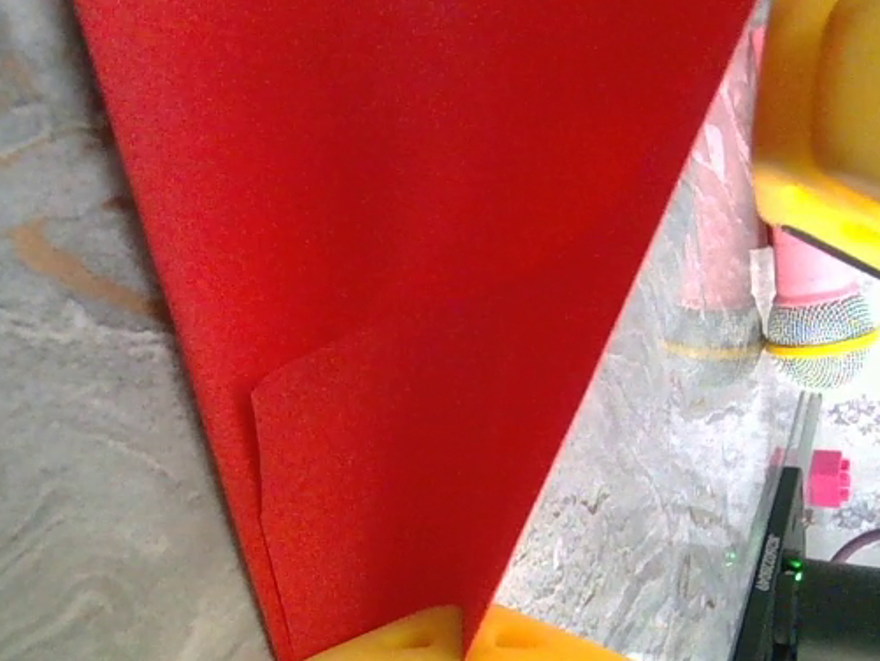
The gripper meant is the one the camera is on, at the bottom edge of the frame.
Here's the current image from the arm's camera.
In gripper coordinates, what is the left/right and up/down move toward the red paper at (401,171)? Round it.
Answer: 0.01 metres to the left, 0.06 metres up
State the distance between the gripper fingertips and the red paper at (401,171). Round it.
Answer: 0.06 metres
